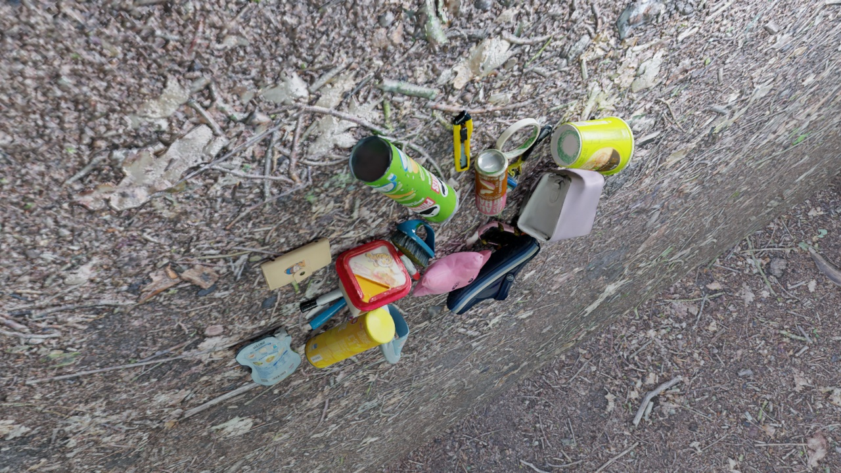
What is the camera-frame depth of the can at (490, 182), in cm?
108.3
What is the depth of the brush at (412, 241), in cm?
112.0
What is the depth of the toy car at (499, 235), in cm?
130.2
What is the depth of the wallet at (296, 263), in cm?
100.0
